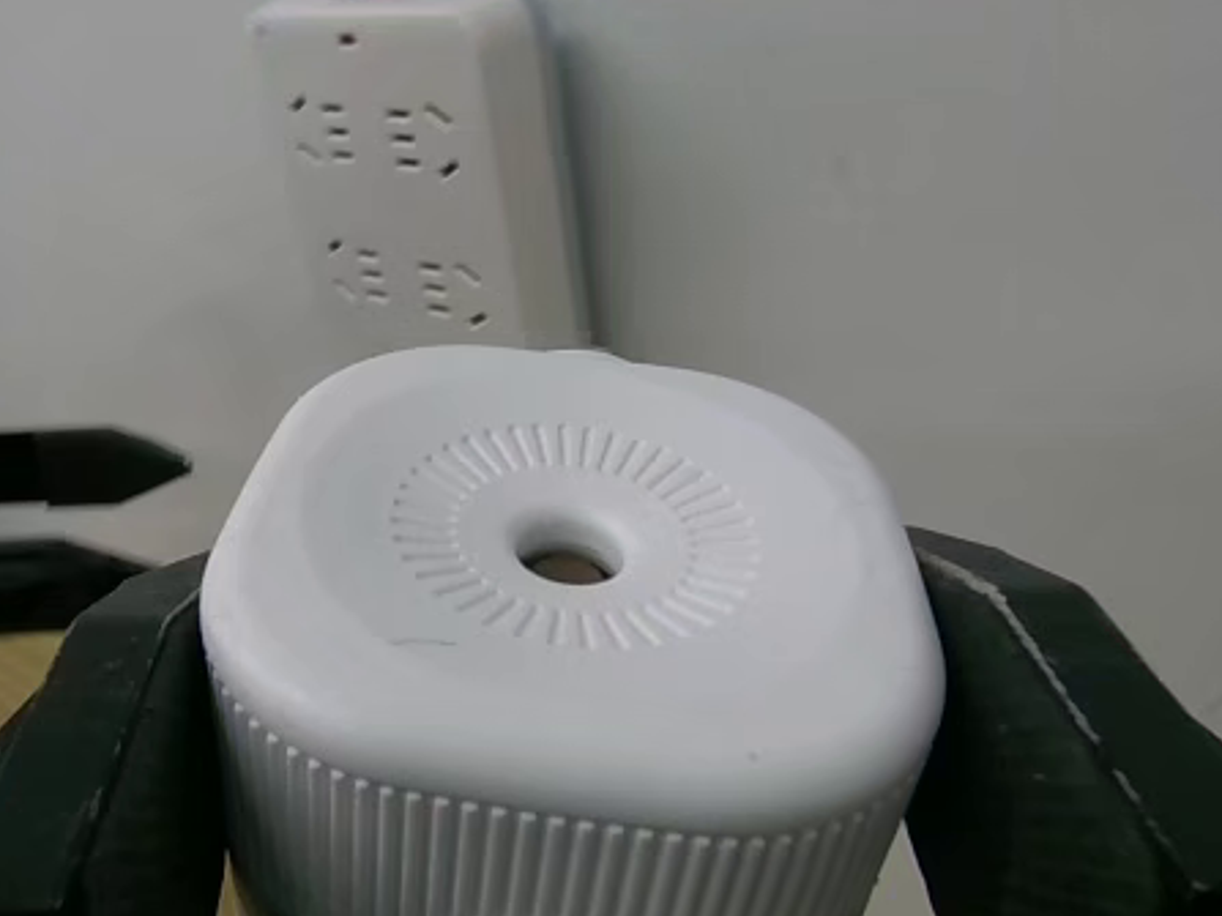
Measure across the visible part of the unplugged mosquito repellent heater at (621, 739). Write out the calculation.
True span ≈ 4.7 cm
Edges: (209, 657), (906, 797)
Span in pixels = √((906 - 209)² + (797 - 657)²) = 711 px
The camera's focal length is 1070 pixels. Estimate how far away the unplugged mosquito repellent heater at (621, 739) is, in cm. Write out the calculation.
Distance from the camera = focal length × true span / span in pixels = 1070 × 4.7 / 711 = 7.1 cm
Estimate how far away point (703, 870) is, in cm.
6.6
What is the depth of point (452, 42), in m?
0.243
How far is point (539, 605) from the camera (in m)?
0.079
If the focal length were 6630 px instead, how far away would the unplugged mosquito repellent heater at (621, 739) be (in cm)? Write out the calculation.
Distance from the camera = focal length × true span / span in pixels = 6630 × 4.7 / 711 = 43.8 cm
